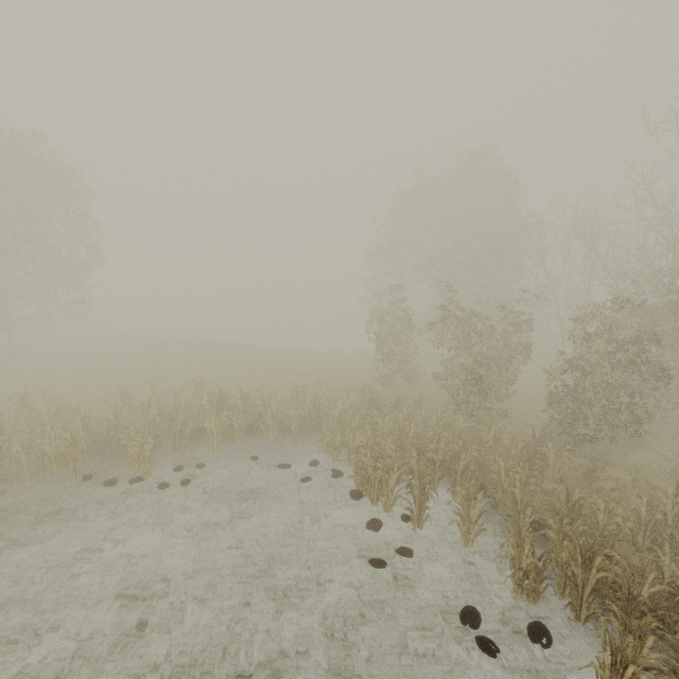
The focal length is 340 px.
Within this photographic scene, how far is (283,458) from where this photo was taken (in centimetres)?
1232

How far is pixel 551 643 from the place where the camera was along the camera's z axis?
6121 millimetres

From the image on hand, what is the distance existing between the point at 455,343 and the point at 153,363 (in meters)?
18.6

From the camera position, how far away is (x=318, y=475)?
448 inches

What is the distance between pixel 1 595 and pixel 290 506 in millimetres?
6167

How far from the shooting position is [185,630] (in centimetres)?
638

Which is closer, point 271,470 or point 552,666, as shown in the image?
point 552,666

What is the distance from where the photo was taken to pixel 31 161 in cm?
2100

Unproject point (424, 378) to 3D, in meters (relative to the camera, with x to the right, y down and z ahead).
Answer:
(5.37, 2.43, 21.33)

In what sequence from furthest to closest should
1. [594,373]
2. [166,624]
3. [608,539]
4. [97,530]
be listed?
[594,373] → [97,530] → [608,539] → [166,624]

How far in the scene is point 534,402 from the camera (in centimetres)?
1745

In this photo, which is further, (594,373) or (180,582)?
(594,373)

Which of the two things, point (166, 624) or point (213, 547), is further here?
point (213, 547)

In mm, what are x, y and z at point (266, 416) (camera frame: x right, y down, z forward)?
(-2846, 3013, 13297)

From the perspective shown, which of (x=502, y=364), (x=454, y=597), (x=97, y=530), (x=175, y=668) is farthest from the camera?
(x=502, y=364)

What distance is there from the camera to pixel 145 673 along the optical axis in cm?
568

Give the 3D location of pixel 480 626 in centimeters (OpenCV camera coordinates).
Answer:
(277, 565, 668)

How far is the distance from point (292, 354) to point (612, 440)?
20.5 m

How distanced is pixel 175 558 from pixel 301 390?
743 centimetres

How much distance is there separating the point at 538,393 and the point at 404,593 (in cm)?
1514

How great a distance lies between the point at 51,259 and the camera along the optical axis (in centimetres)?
2264

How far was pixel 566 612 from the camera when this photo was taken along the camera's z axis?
6898 mm
